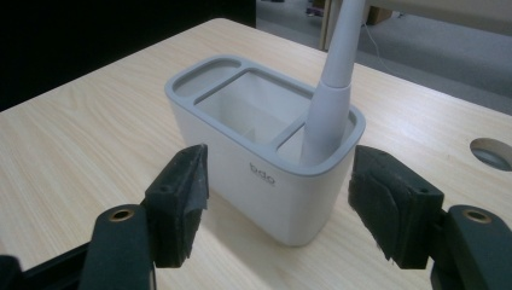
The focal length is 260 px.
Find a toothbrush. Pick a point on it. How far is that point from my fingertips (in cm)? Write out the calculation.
Where the fingertips would meet: pixel (276, 160), depth ≈ 11.2 cm
Toothbrush: pixel (327, 114), depth ≈ 14.6 cm
Forward = object depth − fingertip depth = 14.6 − 11.2 = 3.4 cm
Right of the fingertips ≈ 3.1 cm
Down from the fingertips ≈ -2.4 cm
Distance = √(forward² + right² + down²) = √(3.4² + 3.1² + (-2.4)²) = 5.2 cm
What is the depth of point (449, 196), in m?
0.259
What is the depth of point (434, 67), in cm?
159.4
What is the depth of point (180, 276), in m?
0.218
